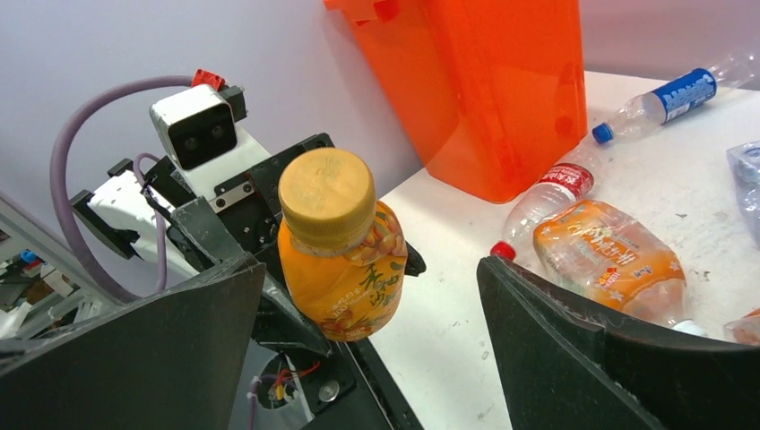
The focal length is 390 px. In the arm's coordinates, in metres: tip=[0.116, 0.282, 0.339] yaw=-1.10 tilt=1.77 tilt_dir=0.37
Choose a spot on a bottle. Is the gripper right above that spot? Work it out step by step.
Bottle: at (341, 242)
Spot straight below the gripper: below the picture
Gap right in the picture: about -0.005 m
Gap up in the picture: about 0.003 m
Picture right, in the arm's axes = (cos(yaw), sin(yaw)) = (cos(-1.10), sin(-1.10)) = (0.454, -0.891)
Picture up, in the arm's axes = (-sin(yaw), cos(yaw)) = (0.891, 0.454)
Move = gap right * picture right + gap up * picture up = -0.005 * (0.454, -0.891) + 0.003 * (0.891, 0.454) = (0.000, 0.006) m
Target = tip + move = (0.116, 0.282) + (0.000, 0.006) = (0.116, 0.288) m
Distance to move = sqrt(0.000^2 + 0.006^2) = 0.006 m
Lined up (within 0.02 m)? 0.006 < 0.02, so yes
